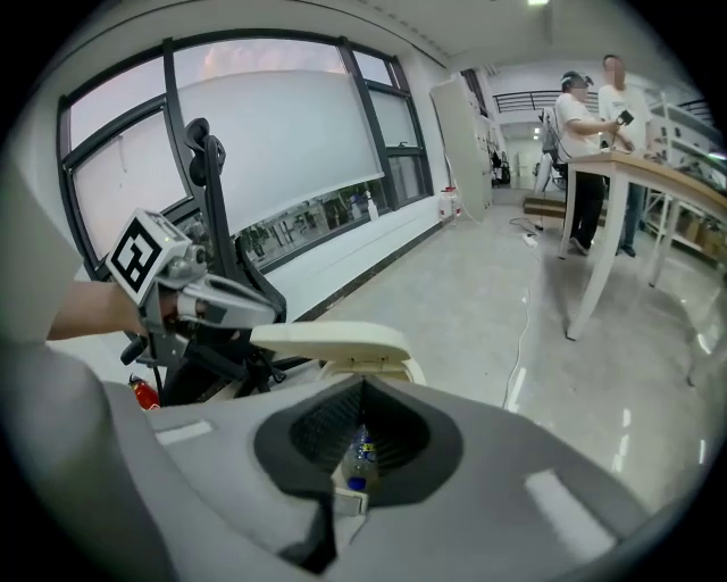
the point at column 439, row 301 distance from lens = 39.5 inches
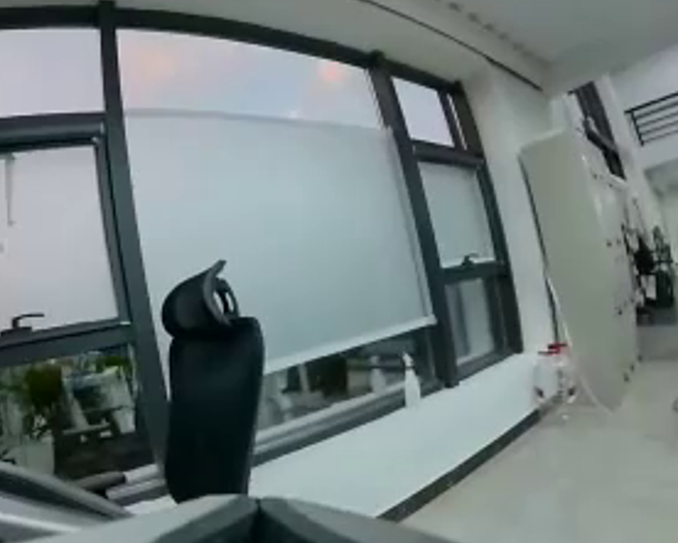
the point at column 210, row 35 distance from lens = 68.2 inches
